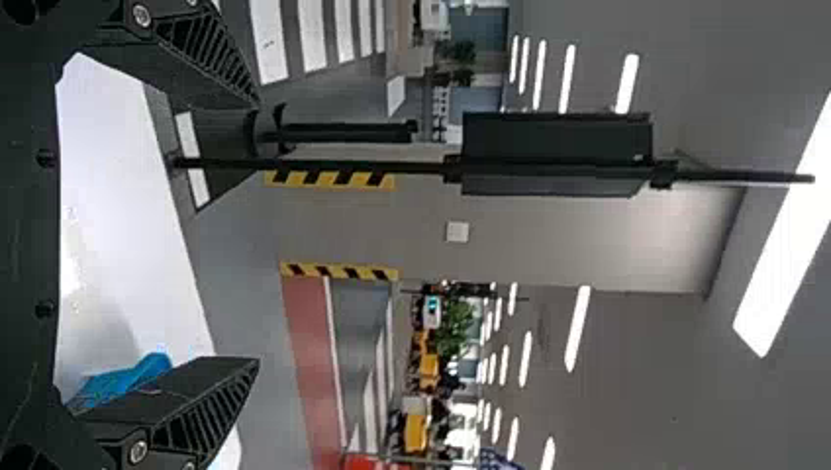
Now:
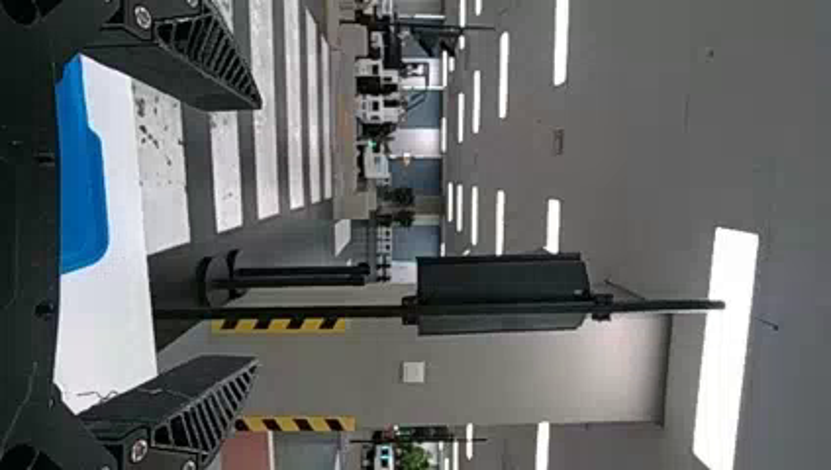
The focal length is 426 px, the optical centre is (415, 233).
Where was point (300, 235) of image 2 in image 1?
[351, 92]
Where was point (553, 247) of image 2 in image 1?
[622, 109]
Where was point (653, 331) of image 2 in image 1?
[718, 204]
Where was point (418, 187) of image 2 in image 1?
[480, 41]
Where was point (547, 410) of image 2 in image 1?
[590, 277]
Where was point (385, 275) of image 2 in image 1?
[440, 138]
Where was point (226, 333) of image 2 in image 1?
[277, 186]
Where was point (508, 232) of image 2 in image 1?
[575, 93]
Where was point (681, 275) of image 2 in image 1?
[766, 145]
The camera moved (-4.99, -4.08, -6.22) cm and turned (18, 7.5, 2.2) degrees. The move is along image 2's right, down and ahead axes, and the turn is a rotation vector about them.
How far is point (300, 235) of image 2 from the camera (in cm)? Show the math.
Match in image 1: (351, 92)
Lens distortion: small
With the camera's turn undone = (351, 92) rotated by (-18, -7.5, -2.2) degrees = (294, 232)
Disparity in x = 294 − 300 = -6 px, too small to triangulate
Depth ≈ 468.4 cm
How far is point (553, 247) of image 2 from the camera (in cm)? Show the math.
Match in image 1: (622, 109)
Lens distortion: small
With the camera's turn undone = (622, 109) rotated by (-18, -7.5, -2.2) degrees = (548, 243)
Disparity in x = 548 − 553 = -5 px, too small to triangulate
Depth ≈ 446.4 cm
